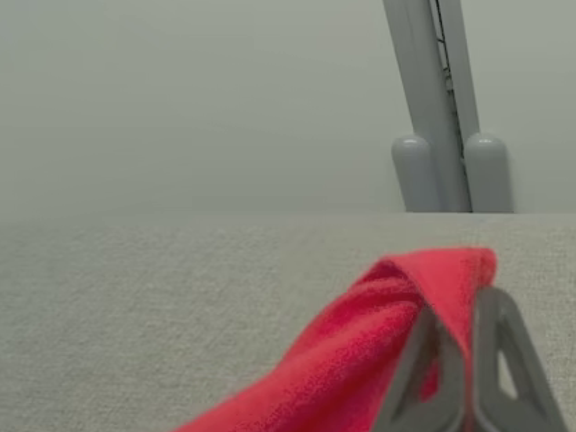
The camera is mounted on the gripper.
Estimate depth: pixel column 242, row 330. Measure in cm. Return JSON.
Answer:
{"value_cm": 28.2}
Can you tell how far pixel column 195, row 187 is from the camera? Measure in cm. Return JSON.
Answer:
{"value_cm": 79.8}
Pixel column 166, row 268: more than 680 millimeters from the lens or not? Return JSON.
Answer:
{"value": false}
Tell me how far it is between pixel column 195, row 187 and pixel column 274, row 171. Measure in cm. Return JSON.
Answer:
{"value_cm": 10.5}
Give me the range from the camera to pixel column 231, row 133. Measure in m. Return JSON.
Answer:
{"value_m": 0.729}
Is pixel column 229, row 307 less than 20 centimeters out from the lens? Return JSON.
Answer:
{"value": false}
